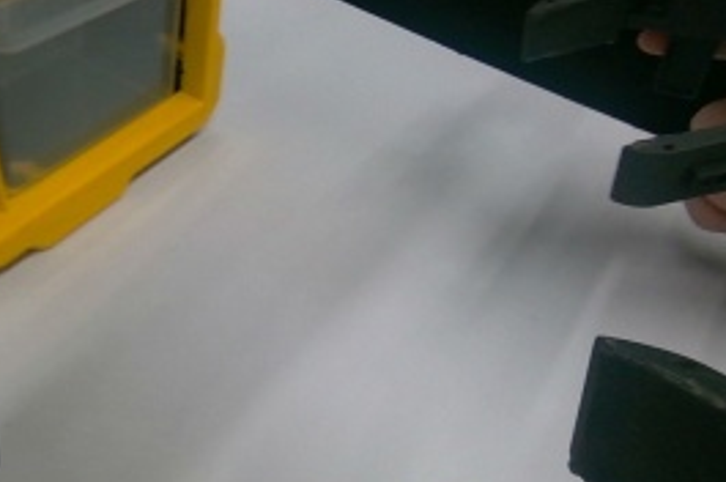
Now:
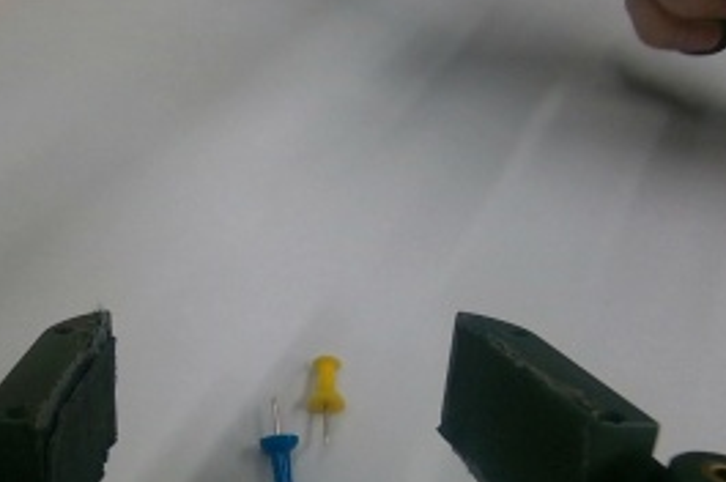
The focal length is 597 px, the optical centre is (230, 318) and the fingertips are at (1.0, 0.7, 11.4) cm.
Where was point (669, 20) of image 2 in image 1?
[721, 215]
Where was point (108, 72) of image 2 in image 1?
[265, 277]
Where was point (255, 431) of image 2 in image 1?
out of view
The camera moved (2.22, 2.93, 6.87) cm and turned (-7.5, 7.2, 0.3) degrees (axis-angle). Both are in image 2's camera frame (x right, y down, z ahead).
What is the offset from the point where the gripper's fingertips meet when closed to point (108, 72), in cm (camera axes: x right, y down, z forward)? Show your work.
In image 1: (265, 277)
Lens distortion: small
Without the rotation = (265, 277) rotated by (7.5, -7.2, -0.3) degrees = (189, 197)
Shift in y = 197 - 72 = 125 px
Pixels from centre = 197 - 318 = -121 px
Depth = (focal length · move down - pixels from centre · move ahead) / shift = (597 · 2.93 - (-121) · 6.87) / 125 = (1749.21 - (-831.27)) / 125 = 2580.48 / 125 = 20.6 cm
Right of the camera = (x - centre x) · depth / focal length = (108 - 230) · 20.6 / 597 = -4.2 cm
Down from the camera = (y - centre y) · depth / focal length = (72 - 318) · 20.6 / 597 = -8.5 cm
Offset = (right, down, depth) - fingertips = (-4.2, -8.5, 20.6) - (1.0, 0.7, 11.4) = (-5.2, -9.2, 9.2) cm
Between the fingers? no
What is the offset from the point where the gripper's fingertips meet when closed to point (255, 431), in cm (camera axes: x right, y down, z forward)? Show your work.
In image 1: out of view, so can't triangulate
Depth ≈ 14.2 cm
Right of the camera = (x - centre x) · depth / focal length = (255 - 230) · 14.2 / 597 = 0.6 cm
Down from the camera = (y - centre y) · depth / focal length = (431 - 318) · 14.2 / 597 = 2.7 cm
Offset = (right, down, depth) - fingertips = (0.6, 2.7, 14.2) - (1.0, 0.7, 11.4) = (-0.4, 2.0, 2.8) cm
Between the fingers? no
